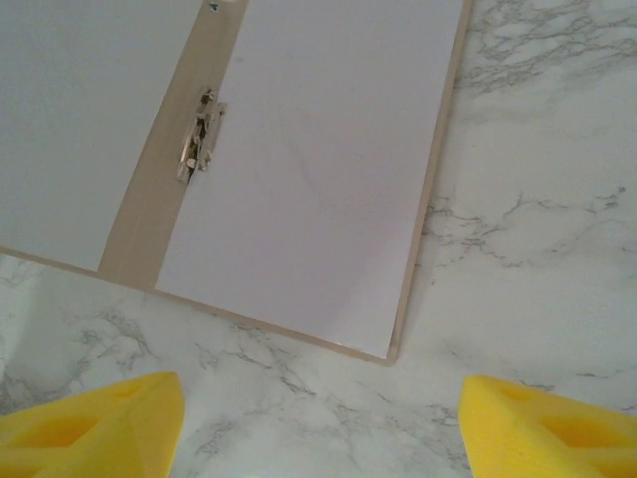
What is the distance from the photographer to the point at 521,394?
7.9 cm

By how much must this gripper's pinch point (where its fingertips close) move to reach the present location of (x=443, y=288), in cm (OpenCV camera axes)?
(8.1, -0.6, 16.4)

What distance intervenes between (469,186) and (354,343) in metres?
0.133

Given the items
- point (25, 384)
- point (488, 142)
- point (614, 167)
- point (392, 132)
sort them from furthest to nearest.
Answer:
point (25, 384) > point (392, 132) > point (488, 142) > point (614, 167)

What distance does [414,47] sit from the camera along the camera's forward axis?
306mm

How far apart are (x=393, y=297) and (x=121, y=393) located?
0.692 feet

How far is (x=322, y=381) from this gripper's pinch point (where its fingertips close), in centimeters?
19.3

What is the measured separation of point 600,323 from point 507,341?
0.050 metres

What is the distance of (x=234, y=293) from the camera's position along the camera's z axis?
12.69 inches

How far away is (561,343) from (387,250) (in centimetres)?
11.8

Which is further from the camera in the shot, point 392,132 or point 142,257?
point 142,257

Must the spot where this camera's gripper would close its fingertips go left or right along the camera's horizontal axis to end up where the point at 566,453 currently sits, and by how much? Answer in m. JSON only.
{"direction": "right", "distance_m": 0.037}

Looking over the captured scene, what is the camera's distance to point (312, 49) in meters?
0.347

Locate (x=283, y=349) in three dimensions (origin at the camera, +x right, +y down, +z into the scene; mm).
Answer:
(-26, 80, 294)

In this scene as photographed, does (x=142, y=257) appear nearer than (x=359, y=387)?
No

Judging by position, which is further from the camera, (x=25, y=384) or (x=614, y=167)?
(x=25, y=384)

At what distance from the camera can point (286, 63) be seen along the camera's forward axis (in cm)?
35.6

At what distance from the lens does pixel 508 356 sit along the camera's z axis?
0.765 feet

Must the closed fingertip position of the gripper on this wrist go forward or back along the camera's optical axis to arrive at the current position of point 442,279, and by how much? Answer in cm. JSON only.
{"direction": "forward", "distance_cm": 16.5}

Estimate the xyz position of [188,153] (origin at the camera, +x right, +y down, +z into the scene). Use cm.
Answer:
(-12.6, -8.6, 37.9)

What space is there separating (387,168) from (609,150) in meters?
0.137

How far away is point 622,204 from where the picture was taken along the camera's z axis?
0.744 feet

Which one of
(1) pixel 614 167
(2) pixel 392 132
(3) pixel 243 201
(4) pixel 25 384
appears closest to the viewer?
(1) pixel 614 167

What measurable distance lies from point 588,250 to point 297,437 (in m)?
0.223

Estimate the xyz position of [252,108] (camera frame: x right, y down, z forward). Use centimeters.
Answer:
(-6.1, -12.3, 35.9)

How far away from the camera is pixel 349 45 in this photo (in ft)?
1.088

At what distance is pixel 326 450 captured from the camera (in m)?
0.264
